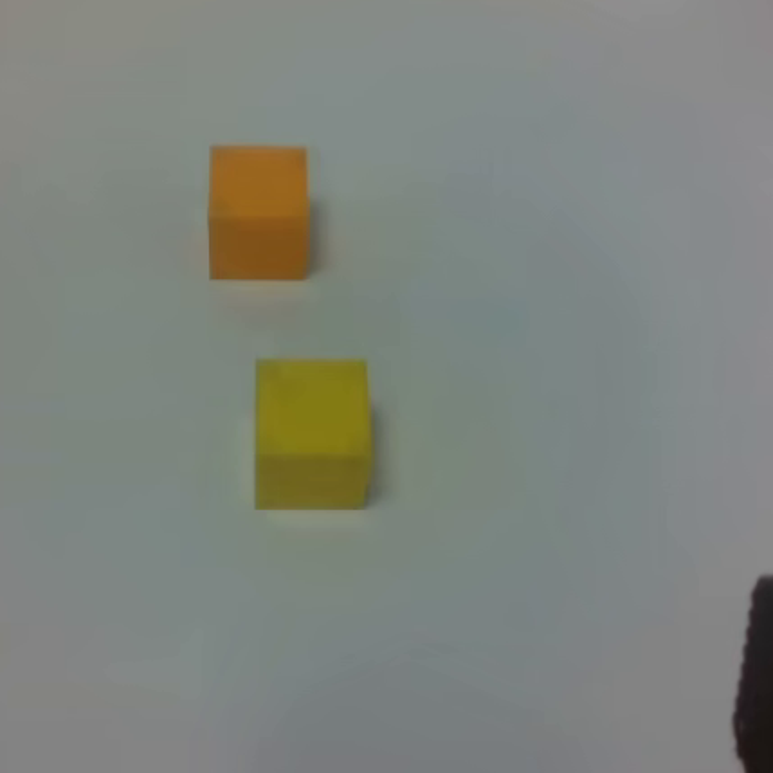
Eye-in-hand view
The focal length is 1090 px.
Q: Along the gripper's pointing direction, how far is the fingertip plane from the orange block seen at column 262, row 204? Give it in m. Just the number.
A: 0.340
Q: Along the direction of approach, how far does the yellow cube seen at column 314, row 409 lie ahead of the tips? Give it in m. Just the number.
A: 0.252
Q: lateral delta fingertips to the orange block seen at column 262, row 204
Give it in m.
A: left: 0.007
